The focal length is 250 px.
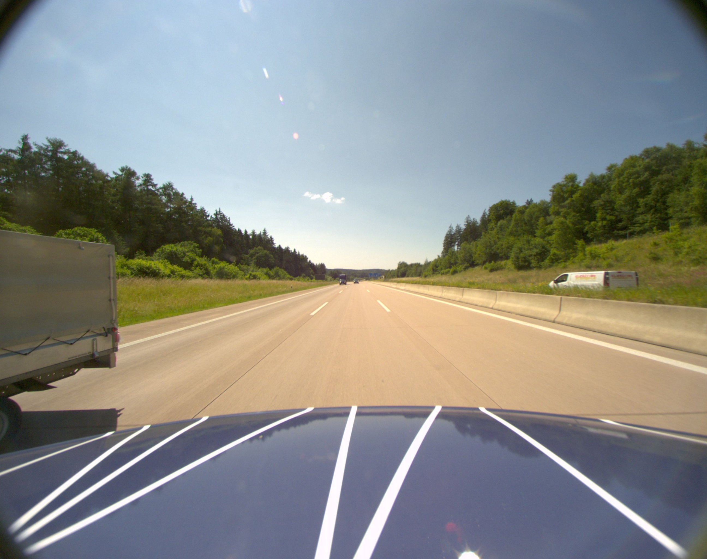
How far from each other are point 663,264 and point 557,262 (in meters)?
16.0

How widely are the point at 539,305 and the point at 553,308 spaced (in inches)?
23.7

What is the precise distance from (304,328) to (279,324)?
1.63 meters

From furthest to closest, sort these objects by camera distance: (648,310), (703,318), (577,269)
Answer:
(577,269)
(648,310)
(703,318)

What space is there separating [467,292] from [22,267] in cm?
1513

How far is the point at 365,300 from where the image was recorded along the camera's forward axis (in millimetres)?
18333

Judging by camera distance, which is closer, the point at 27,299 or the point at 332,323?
the point at 27,299

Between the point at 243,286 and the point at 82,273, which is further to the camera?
the point at 243,286

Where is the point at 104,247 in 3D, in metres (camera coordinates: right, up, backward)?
(-32.58, 4.56, -32.29)

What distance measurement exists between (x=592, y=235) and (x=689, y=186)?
41.1ft

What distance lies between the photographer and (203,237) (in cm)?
7288

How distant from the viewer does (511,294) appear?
33.8 feet

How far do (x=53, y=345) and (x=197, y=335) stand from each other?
5.73 m

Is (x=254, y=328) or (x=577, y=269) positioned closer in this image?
(x=254, y=328)

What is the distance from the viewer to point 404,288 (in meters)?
32.2

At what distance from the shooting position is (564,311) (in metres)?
7.45

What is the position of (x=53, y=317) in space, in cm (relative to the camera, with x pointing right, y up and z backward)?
(-325, -38, -268)

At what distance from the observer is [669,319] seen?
16.2ft

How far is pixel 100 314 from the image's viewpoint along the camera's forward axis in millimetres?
3159

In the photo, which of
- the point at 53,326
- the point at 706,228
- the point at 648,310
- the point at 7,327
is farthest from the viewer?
the point at 706,228

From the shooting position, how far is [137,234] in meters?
56.5

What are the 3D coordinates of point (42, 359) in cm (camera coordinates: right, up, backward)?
(-322, -79, -256)

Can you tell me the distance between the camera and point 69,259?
2.81 metres
